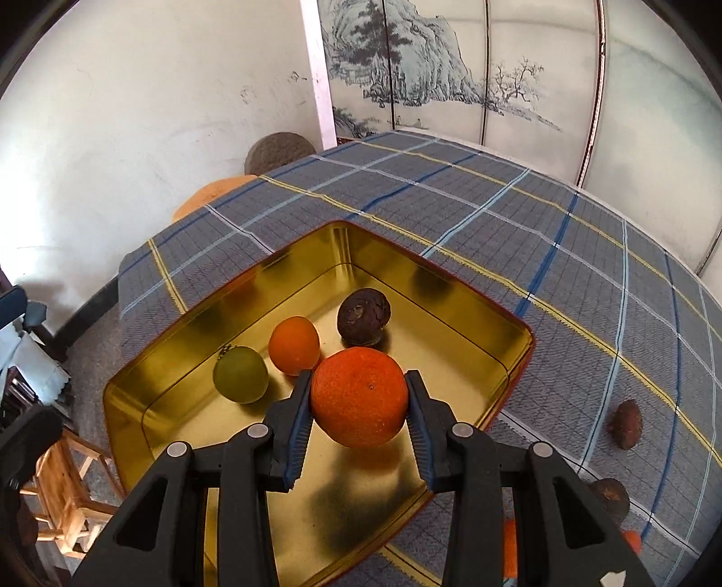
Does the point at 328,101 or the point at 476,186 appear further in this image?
the point at 328,101

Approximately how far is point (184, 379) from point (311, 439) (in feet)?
0.379

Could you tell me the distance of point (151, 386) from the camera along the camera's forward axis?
0.527 ft

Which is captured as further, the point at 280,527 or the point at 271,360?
the point at 271,360

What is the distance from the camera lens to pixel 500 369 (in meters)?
0.169

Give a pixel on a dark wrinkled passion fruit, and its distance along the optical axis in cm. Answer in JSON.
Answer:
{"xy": [363, 317], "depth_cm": 18.0}

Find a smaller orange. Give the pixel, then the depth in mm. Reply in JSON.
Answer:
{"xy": [293, 346], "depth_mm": 167}

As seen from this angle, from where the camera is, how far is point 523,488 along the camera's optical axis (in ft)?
0.184

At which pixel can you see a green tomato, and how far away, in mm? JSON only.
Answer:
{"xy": [240, 374], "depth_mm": 154}

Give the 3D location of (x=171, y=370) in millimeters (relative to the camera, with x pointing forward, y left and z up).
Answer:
(171, 141, -47)

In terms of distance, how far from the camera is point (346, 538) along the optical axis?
114 mm

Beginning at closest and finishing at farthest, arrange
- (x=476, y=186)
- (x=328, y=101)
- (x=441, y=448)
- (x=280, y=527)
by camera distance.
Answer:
1. (x=441, y=448)
2. (x=280, y=527)
3. (x=476, y=186)
4. (x=328, y=101)

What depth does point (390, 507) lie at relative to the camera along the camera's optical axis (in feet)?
0.408

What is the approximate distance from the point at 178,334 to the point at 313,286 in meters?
0.118

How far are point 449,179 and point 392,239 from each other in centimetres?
17.7

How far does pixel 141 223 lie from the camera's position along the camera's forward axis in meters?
1.127

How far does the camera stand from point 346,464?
14.3 centimetres

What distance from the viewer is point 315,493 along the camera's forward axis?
5.22 inches

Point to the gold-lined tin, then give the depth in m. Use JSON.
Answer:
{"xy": [497, 325], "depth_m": 0.155}

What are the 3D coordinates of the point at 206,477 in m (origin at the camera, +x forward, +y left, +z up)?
(0.060, 0.044, -0.049)

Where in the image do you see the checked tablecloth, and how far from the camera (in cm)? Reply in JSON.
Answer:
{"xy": [519, 217], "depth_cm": 29.2}

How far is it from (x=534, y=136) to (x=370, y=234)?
0.894 meters
